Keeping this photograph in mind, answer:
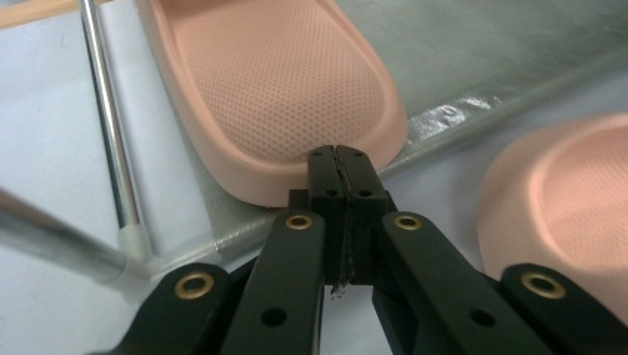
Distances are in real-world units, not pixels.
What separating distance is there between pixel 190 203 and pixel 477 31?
0.18 meters

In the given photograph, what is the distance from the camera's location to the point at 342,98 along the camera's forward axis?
123mm

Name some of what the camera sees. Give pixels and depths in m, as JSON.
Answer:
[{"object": "pink slipper", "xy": [282, 89], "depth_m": 0.124}]

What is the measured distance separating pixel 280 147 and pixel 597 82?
6.77 inches

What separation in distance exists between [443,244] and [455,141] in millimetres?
93

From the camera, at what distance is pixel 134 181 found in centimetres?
14.5

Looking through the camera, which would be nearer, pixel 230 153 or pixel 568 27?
pixel 230 153

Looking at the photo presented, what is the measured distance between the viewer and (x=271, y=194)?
12.0 cm

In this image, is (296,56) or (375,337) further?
(296,56)

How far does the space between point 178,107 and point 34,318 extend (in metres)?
0.10

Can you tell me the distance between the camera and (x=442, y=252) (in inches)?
2.55

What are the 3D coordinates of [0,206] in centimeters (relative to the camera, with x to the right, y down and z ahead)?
(-6.0, 0.5, 6.1)

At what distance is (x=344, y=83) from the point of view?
0.13 meters

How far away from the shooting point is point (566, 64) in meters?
0.17

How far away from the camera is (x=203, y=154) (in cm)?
12.9

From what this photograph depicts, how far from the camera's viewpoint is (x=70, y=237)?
0.255 feet

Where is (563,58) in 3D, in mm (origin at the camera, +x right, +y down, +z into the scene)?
(134, -64, 171)

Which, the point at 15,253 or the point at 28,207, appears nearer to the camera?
the point at 28,207
